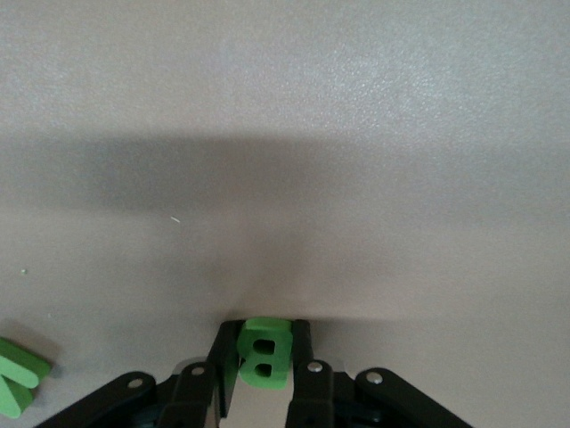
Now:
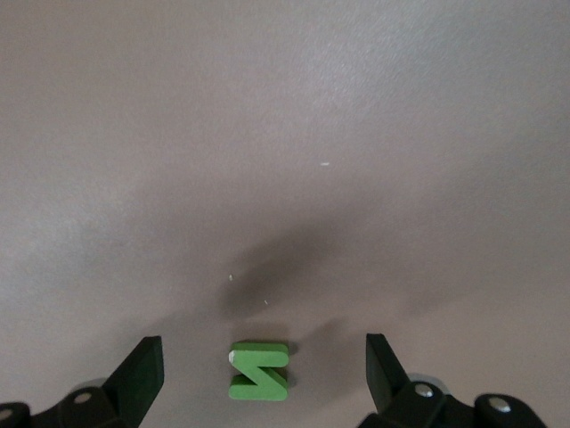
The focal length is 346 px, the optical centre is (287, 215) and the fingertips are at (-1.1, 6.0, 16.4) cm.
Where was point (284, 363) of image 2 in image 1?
[31, 384]
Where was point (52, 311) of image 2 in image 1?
out of view
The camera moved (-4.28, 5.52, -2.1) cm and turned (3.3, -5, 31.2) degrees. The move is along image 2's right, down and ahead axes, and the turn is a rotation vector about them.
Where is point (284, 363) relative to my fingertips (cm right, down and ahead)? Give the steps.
Match in image 1: (31, 384)
Lens distortion: small
Without the rotation = (31, 384) rotated by (-3.3, 5, -31.2) degrees = (191, 501)
Shift in y = 501 − 363 = 138 px
Pixels from centre = 501 − 215 = 286 px
Depth = (focal length × move down − pixels from centre × move ahead) / shift = (346 × 5.52 − 286 × (-2.1)) / 138 = (1909.92 − (-600.6)) / 138 = 2510.52 / 138 = 18.2 cm
Right of the camera = (x − centre x) × depth / focal length = (284 − 287) × 18.2 / 346 = -0.2 cm
Down from the camera = (y − centre y) × depth / focal length = (363 − 215) × 18.2 / 346 = 7.8 cm
From the fingertips = (right, down, depth) − fingertips = (-0.2, 7.8, 18.2) − (-1.1, 6.0, 16.4) = (0.9, 1.8, 1.8) cm
Would the fingertips close on that exact spot? no
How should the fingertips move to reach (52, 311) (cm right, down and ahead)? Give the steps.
Match in image 1: out of view, so can't triangulate
Estimated depth ≈ 18.2 cm
Right of the camera = (x − centre x) × depth / focal length = (52 − 287) × 18.2 / 346 = -12.4 cm
Down from the camera = (y − centre y) × depth / focal length = (311 − 215) × 18.2 / 346 = 5.0 cm
From the fingertips = (right, down, depth) − fingertips = (-12.4, 5.0, 18.2) − (-1.1, 6.0, 16.4) = (-11.3, -1.0, 1.8) cm
Would the fingertips close on that exact spot? no
